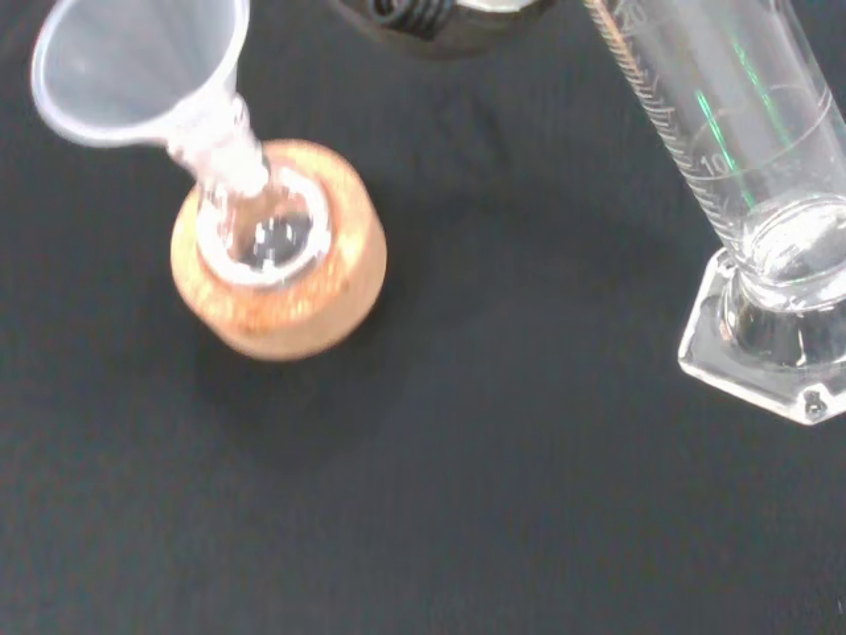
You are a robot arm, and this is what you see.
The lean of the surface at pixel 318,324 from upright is 6 deg.
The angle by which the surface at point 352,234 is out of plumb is 66 deg.
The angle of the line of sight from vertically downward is 25 deg.
